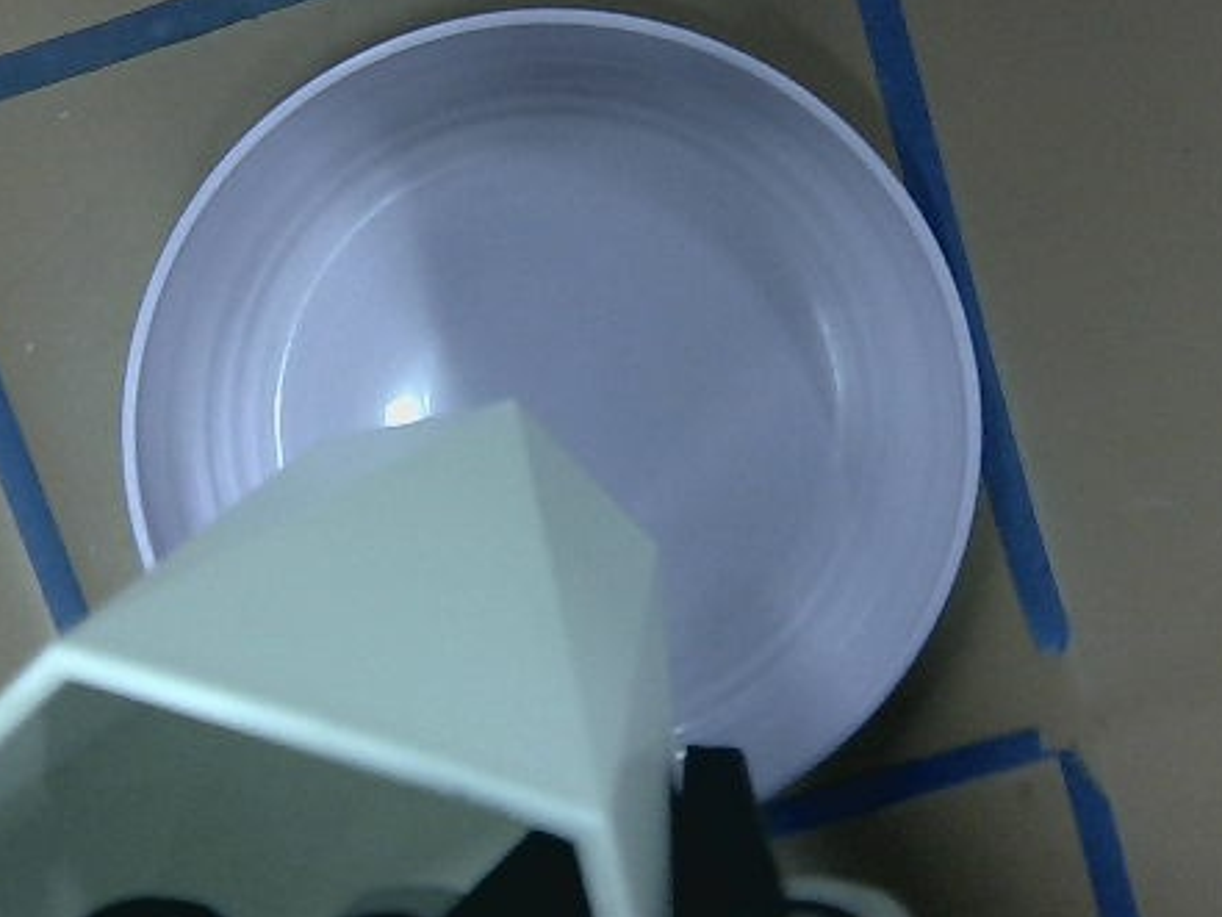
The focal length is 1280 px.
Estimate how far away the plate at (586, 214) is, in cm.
29.6
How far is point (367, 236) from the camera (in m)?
0.312
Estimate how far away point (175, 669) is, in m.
0.161
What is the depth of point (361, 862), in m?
0.192
